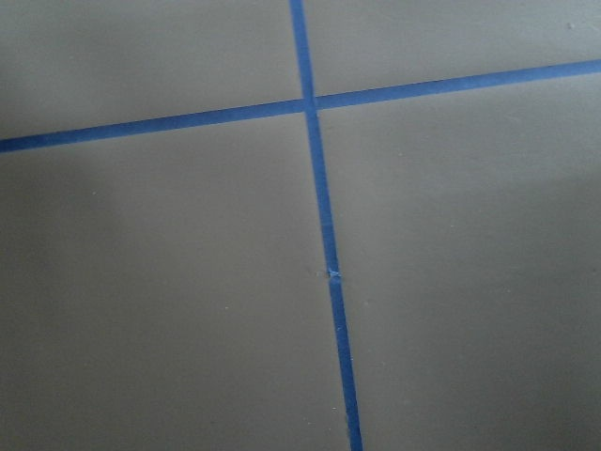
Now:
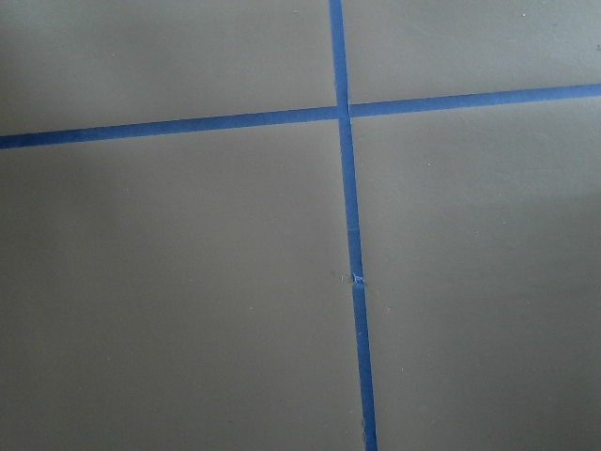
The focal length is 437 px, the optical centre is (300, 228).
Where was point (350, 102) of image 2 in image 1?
[316, 95]
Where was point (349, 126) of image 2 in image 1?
[316, 118]
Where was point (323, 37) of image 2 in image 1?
[285, 28]
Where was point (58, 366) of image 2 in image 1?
[34, 377]
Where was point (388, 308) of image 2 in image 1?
[365, 302]
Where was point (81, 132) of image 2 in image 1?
[43, 138]
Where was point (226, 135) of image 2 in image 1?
[192, 134]
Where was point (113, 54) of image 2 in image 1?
[71, 56]
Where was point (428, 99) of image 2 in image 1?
[396, 87]
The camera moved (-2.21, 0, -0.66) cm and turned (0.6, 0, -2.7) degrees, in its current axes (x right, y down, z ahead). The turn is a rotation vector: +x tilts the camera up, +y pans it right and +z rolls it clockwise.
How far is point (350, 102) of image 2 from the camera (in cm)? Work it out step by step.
Same point in image 1: (316, 95)
Lens distortion: small
With the camera's turn undone = (316, 95) rotated by (-0.6, 0, 2.7) degrees = (322, 101)
Disparity in x = 322 - 350 = -28 px
Pixels from centre = 322 - 300 = 22 px
Depth = (focal length · move right - pixels from centre · move ahead) / disparity = (437 · (-2.21) - 22 · (-0.66)) / (-28) = (-965.77 - (-14.52)) / (-28) = -951.25 / (-28) = 34.0 cm
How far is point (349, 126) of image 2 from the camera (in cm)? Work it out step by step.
Same point in image 1: (316, 118)
Lens distortion: small
With the camera's turn undone = (316, 118) rotated by (-0.6, 0, 2.7) degrees = (321, 124)
Disparity in x = 321 - 349 = -28 px
Pixels from centre = 321 - 300 = 21 px
Depth = (focal length · move right - pixels from centre · move ahead) / disparity = (437 · (-2.21) - 21 · (-0.66)) / (-28) = (-965.77 - (-13.86)) / (-28) = -951.91 / (-28) = 34.0 cm
